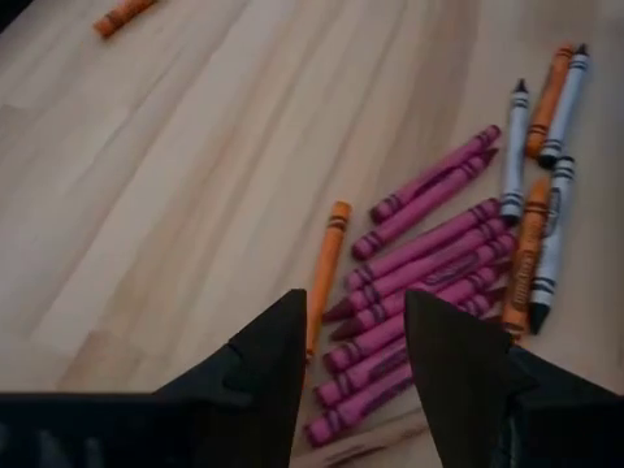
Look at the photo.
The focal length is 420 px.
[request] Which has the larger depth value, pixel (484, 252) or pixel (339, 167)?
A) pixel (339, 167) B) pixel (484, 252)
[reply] A
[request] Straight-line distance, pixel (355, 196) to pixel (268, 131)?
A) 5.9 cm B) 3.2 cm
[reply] A
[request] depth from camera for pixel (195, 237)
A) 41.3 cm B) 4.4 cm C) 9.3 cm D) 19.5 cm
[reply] D
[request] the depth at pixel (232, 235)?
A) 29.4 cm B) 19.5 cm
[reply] B
